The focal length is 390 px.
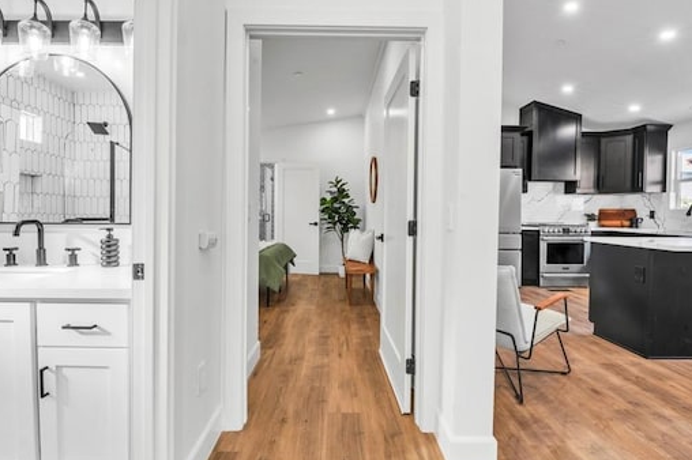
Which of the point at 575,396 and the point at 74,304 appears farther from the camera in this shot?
the point at 575,396

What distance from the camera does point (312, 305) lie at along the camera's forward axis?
15.6ft

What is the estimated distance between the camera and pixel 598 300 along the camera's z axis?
12.0 feet

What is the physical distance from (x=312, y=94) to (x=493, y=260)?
4469 mm

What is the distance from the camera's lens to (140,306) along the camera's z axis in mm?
1329

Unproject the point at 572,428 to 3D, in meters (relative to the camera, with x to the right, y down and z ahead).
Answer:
(1.20, 1.05, 2.13)

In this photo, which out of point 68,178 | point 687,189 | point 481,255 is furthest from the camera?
point 687,189

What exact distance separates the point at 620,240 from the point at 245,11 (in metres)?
3.46

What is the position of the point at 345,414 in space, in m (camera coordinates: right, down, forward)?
(-0.01, 1.03, 2.22)

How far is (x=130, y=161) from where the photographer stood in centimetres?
202

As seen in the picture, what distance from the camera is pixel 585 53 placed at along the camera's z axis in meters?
3.70

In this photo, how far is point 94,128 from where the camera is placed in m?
2.02

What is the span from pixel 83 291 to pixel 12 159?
1145mm

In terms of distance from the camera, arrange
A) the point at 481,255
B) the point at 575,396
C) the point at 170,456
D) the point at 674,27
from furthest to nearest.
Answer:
the point at 674,27
the point at 575,396
the point at 481,255
the point at 170,456

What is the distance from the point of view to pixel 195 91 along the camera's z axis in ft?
5.16

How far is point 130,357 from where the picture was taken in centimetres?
145

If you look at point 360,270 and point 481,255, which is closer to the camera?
point 481,255

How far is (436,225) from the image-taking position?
1.99 m

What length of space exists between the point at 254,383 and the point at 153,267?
61.0 inches

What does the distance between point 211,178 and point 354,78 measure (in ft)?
11.9

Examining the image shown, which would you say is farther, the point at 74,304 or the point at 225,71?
the point at 225,71

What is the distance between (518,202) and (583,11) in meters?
2.51

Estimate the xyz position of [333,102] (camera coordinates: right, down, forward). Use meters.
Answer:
(-0.20, -1.98, 6.02)
